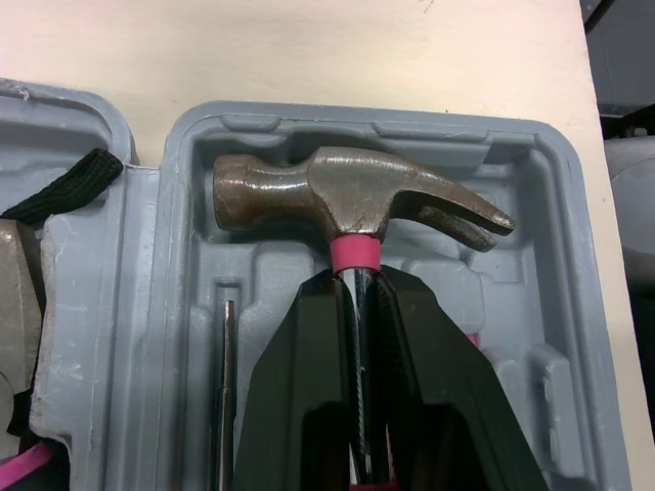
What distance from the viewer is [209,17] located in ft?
0.443

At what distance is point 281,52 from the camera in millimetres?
133

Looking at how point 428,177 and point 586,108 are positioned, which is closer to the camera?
point 428,177

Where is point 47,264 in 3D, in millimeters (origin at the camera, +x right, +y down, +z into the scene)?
(-70, 4, 102)

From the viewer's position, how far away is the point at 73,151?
0.365 feet

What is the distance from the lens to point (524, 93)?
0.134 m

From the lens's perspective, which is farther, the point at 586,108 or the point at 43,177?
the point at 586,108

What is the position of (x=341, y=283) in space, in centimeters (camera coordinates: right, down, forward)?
(0.4, 0.9, 9.4)

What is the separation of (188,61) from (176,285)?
0.076 m

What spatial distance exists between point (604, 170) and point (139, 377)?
152mm

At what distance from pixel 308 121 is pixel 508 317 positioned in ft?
0.255

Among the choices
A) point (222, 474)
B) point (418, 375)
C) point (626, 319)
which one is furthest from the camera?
point (626, 319)

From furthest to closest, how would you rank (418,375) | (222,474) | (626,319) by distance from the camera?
(626,319) > (222,474) > (418,375)

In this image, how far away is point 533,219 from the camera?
0.390ft

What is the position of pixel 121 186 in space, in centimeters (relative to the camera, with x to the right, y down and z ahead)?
(-5.4, -1.6, 10.7)

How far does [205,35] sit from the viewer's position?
5.24 inches

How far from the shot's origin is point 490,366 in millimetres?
67

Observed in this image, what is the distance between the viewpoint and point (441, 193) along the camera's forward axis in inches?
3.91

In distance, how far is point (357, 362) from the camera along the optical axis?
84 millimetres

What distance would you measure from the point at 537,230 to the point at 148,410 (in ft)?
0.383

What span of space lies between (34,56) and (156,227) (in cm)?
7.7

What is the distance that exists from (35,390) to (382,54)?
0.455ft

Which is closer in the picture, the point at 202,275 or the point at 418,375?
the point at 418,375
